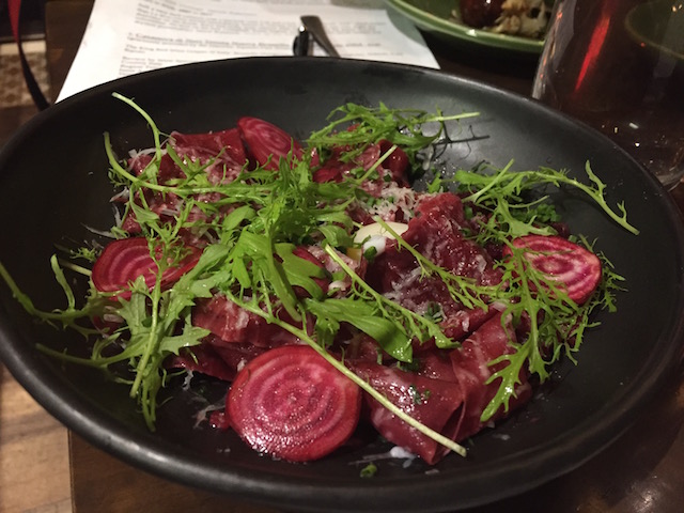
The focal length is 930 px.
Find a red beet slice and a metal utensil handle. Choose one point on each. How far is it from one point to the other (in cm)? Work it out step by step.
Red beet slice: at (293, 404), depth: about 33.2 cm
Metal utensil handle: at (319, 33), depth: about 58.4 cm
Difference across the image: about 19.3 cm
Depth difference = 58.4 - 33.2 = 25.2 cm
Total distance = sqrt(difference across the image^2 + depth difference^2) = sqrt(19.3^2 + 25.2^2) = 31.7 cm
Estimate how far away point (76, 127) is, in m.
0.40
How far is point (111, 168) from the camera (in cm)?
40.5
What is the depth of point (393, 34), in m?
0.61
